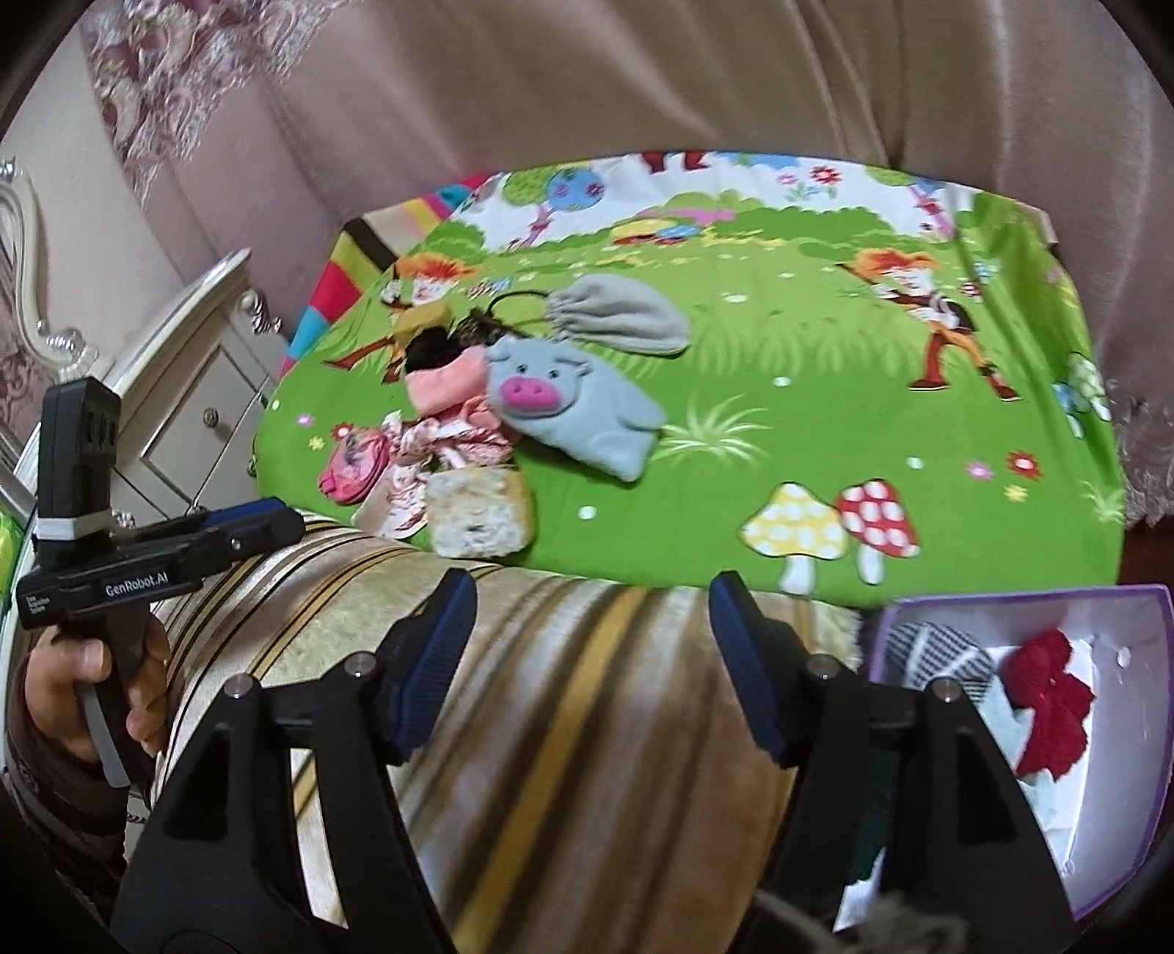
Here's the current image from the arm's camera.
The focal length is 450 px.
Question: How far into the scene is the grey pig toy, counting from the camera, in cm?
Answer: I'd say 28.1 centimetres.

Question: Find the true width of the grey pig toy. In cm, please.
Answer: roughly 6.7 centimetres

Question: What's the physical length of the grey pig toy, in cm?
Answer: 12.3 centimetres or so.

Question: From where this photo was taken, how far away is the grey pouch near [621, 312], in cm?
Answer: Roughly 38.0 centimetres from the viewpoint.

